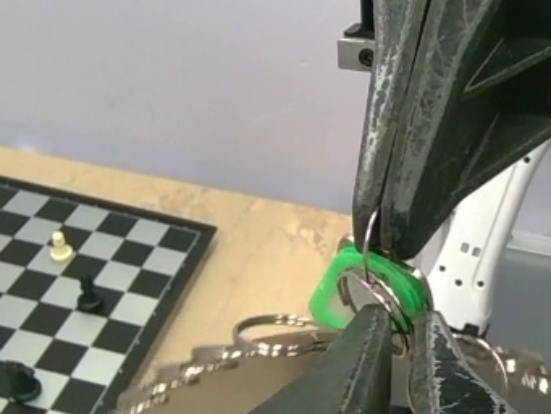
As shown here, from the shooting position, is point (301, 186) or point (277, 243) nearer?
point (277, 243)

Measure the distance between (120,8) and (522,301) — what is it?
0.571 m

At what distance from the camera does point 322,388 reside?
0.099m

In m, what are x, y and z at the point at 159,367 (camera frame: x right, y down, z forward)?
(-0.108, 0.157, 0.721)

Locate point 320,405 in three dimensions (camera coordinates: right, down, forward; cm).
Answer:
(0.6, 2.6, 9.3)

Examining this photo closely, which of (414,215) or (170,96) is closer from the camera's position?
(414,215)

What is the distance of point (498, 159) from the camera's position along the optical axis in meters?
0.167

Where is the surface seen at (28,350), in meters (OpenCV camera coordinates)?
(-0.223, 0.134, 0.715)

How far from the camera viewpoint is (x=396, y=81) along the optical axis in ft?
0.466

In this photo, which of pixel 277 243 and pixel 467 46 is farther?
pixel 277 243

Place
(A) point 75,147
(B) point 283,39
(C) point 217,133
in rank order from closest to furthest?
(B) point 283,39 → (C) point 217,133 → (A) point 75,147

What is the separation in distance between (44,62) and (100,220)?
21.4 cm

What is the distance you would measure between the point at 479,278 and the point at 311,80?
1.203ft

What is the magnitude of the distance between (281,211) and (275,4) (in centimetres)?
25.7

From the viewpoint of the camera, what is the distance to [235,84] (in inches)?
33.75

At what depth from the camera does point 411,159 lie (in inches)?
5.36

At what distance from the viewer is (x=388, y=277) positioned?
0.470ft

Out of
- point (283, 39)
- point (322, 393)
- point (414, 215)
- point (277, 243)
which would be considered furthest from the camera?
point (277, 243)

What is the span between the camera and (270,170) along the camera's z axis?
3.034 feet

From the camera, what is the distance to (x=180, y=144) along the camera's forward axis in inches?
36.86

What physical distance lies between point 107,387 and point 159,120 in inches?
14.23

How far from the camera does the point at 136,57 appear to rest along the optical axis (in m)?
0.872

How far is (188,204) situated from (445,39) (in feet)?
2.543
